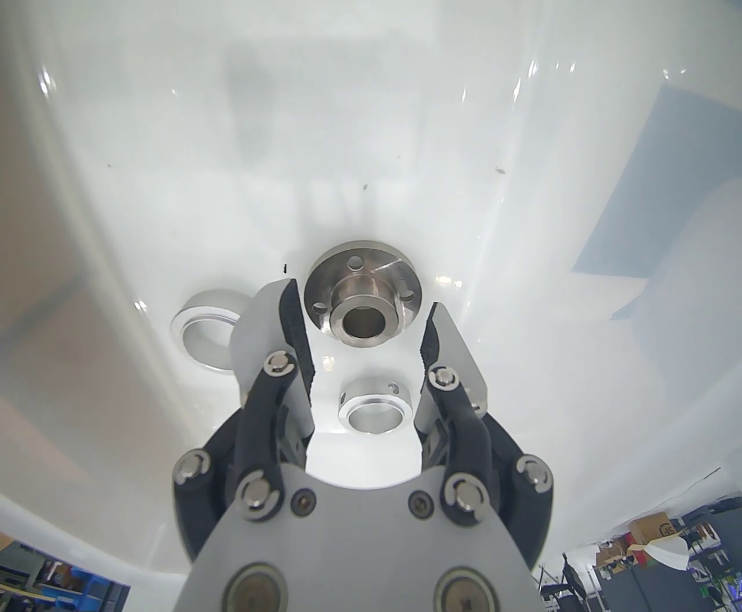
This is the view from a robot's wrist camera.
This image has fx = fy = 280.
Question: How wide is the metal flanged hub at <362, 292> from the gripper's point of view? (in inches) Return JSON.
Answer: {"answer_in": 2.1}

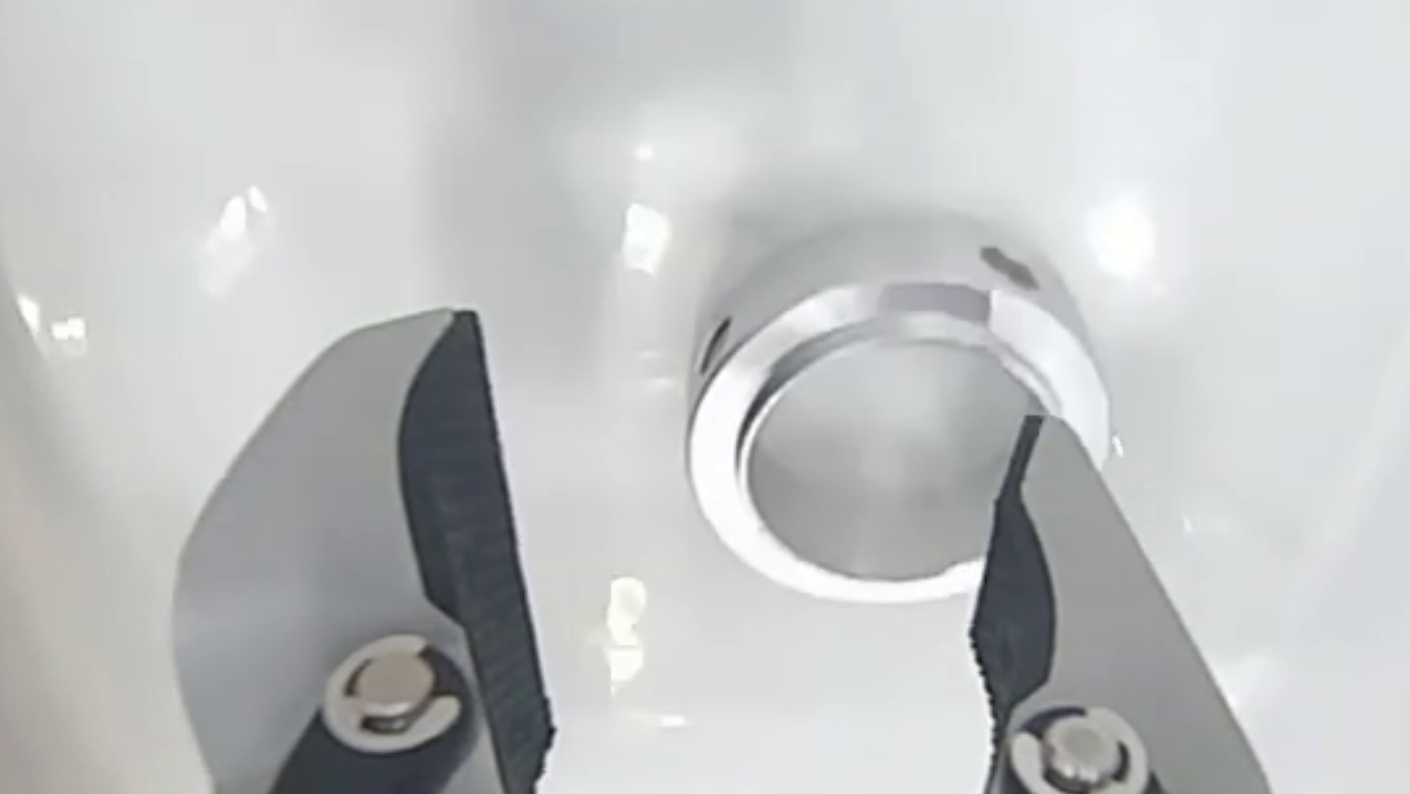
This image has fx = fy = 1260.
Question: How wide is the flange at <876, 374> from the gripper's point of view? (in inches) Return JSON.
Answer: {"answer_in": 1.9}

